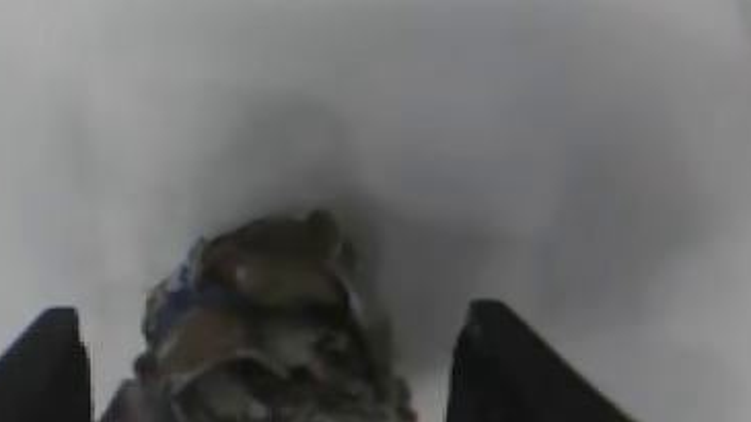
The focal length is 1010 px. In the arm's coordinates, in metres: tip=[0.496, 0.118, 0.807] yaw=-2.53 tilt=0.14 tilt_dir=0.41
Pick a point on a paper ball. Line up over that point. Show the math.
Paper ball: pixel (252, 410)
Spot straight below the gripper: (264, 333)
Gap right in the image ≈ 0.000 m
Gap up in the image ≈ -0.002 m
Image right, in the arm's axes = (cos(yaw), sin(yaw)) = (cos(-2.53), sin(-2.53)) = (-0.819, -0.574)
Image up, in the arm's axes = (-sin(yaw), cos(yaw)) = (0.574, -0.819)
Move = gap right × image right + gap up × image up = 0.000 × (-0.819, -0.574) + (-0.002) × (0.574, -0.819) = (-0.001, 0.002) m
Goal = tip + move = (0.496, 0.118) + (-0.001, 0.002) = (0.495, 0.120) m
Distance to move = √((-0.001)² + 0.002²) = 0.002 m
Lined up already (within 0.02 m)? 0.002 < 0.02, so yes
